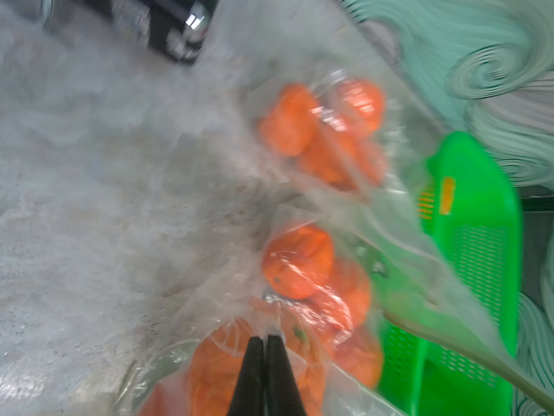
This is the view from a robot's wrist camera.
If you measured from the camera, would the point at (x=286, y=69) or the point at (x=246, y=226) be closer? Tell me briefly.
=> Should be the point at (x=246, y=226).
If you measured from the camera, would the point at (x=259, y=158) or the point at (x=26, y=81) be closer? Tell me briefly.
=> Should be the point at (x=26, y=81).
Find the distance between the point at (x=365, y=110) and the camera. Use centimetres. A rough figure will do. Tell me briefly.
=> Approximately 27 cm.
